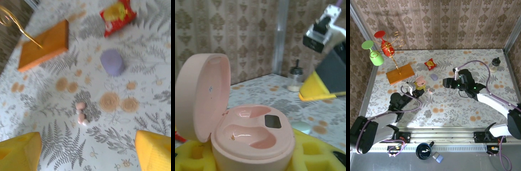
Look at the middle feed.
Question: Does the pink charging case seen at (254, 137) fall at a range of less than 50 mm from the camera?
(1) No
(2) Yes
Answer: 1

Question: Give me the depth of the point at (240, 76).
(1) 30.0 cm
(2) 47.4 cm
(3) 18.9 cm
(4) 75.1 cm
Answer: 4

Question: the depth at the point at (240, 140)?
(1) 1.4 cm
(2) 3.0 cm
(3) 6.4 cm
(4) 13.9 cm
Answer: 3

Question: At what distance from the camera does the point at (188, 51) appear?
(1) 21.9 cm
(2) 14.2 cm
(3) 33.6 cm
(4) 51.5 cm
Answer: 4

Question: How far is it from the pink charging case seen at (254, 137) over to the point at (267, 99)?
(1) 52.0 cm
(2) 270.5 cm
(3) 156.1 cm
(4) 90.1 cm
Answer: 1

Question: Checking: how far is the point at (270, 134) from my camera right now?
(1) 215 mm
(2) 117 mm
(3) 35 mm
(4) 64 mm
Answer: 4

